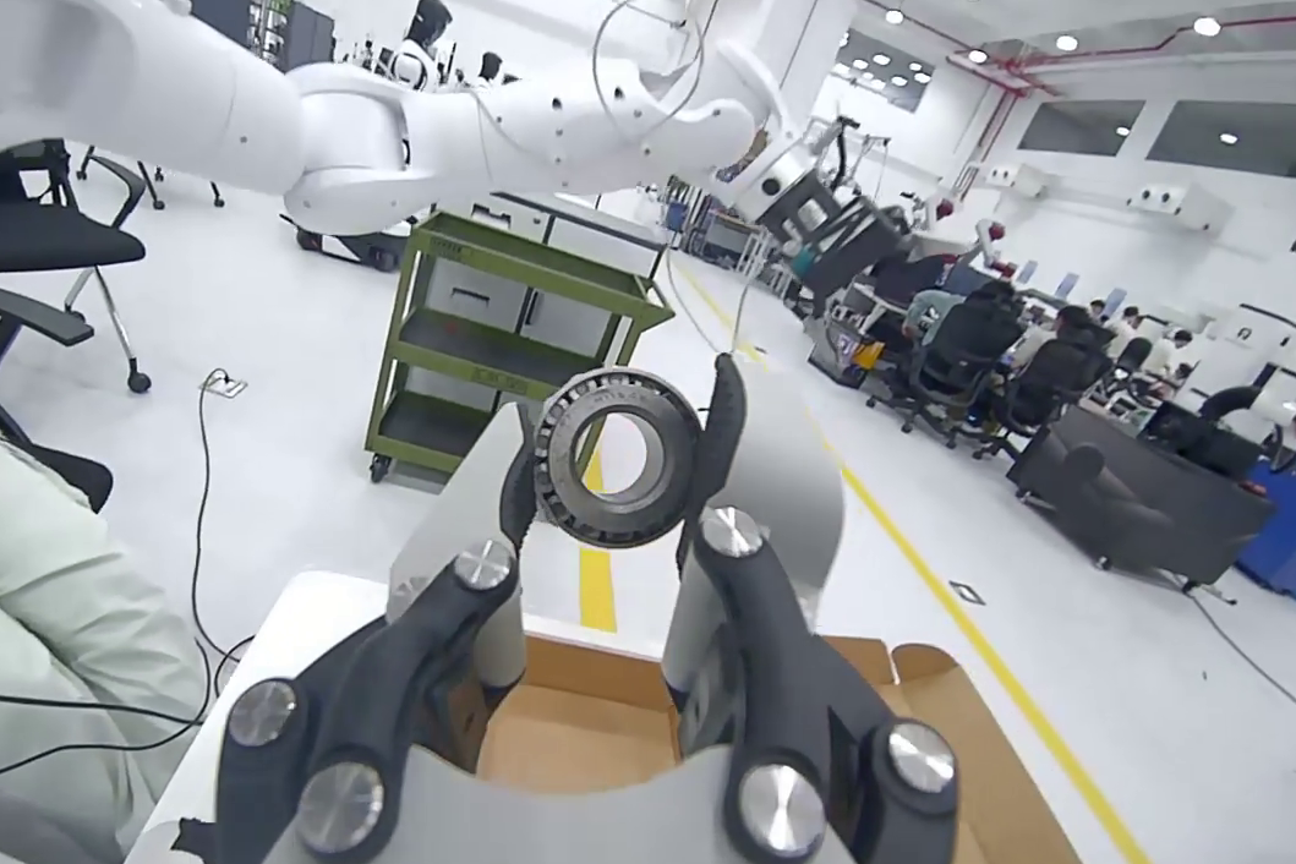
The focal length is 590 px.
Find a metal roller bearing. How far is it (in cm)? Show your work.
Pixel: (632, 518)
Edge pixels: (600, 546), (628, 370)
Span in pixels = √((628 − 600)² + (546 − 370)²) = 178 px
Physical span ≈ 3.8 cm
Distance from the camera = focal length × physical span / span in pixels = 590 × 3.8 / 178 = 12.6 cm
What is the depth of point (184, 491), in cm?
147.9
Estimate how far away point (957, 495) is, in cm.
300.5
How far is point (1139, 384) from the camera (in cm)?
300.2
